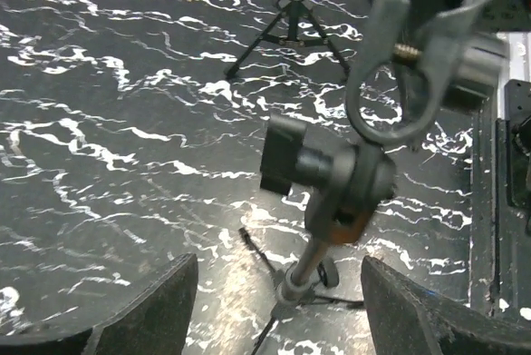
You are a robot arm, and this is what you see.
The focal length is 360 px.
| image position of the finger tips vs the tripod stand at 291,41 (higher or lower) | lower |
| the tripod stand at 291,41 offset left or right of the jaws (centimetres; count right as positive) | 1.2 |
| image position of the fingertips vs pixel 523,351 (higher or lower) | higher |
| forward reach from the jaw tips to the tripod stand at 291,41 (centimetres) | 42.0 |
